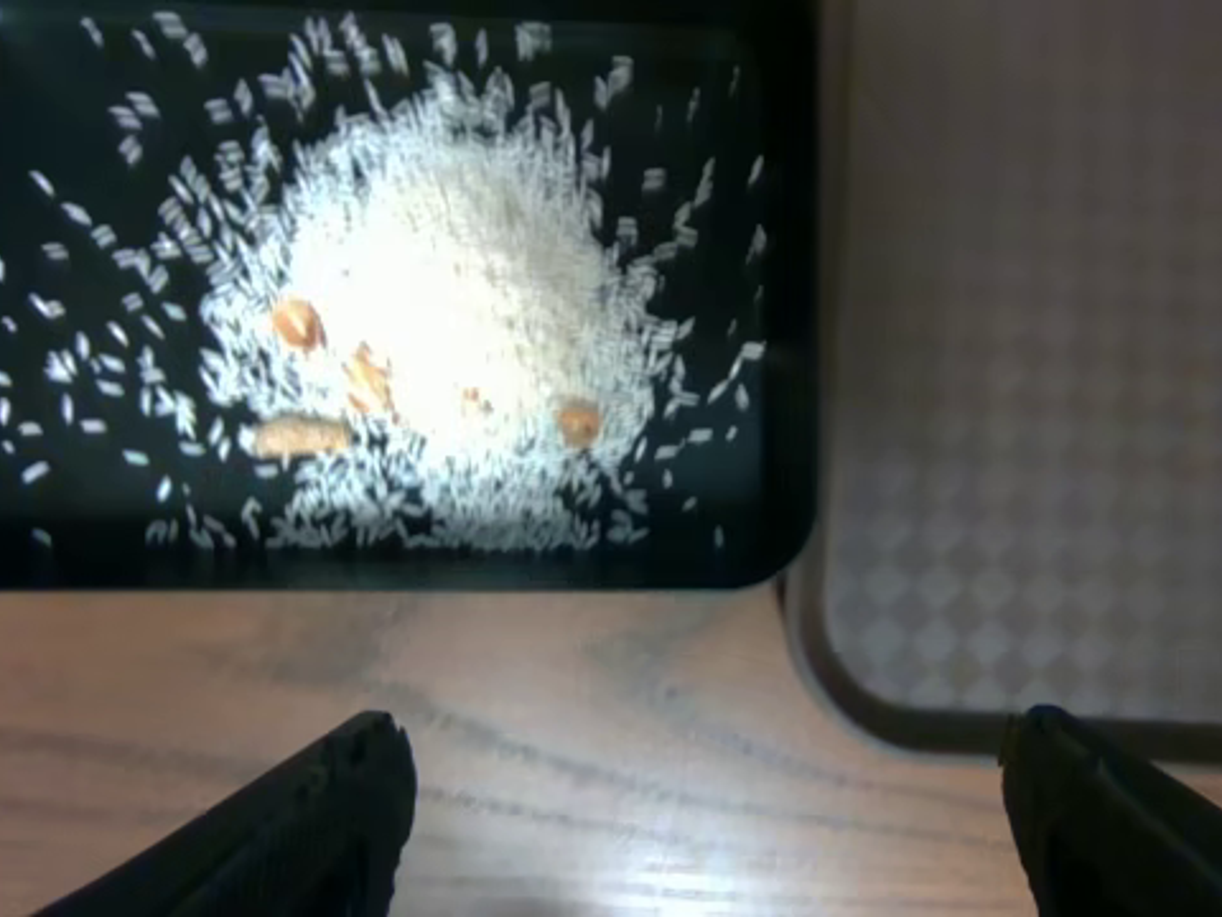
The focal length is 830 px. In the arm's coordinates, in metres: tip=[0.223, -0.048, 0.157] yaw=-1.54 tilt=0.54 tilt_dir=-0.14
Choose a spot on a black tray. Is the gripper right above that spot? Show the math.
Black tray: pixel (34, 551)
Going straight down, the gripper lands at: (643, 609)
Offset right in the picture ≈ -0.182 m
Offset up in the picture ≈ 0.017 m
Picture right, in the arm's axes = (cos(yaw), sin(yaw)) = (cos(-1.54), sin(-1.54)) = (0.031, -1.000)
Picture up, in the arm's axes = (-sin(yaw), cos(yaw)) = (1.000, 0.031)
Move = offset right × picture right + offset up × picture up = -0.182 × (0.031, -1.000) + 0.017 × (1.000, 0.031) = (0.011, 0.183) m
Target = tip + move = (0.223, -0.048) + (0.011, 0.183) = (0.234, 0.135) m
Length of the move = √(0.011² + 0.183²) = 0.183 m
Lined up (within 0.02 m)? 0.183 ≥ 0.02, so no
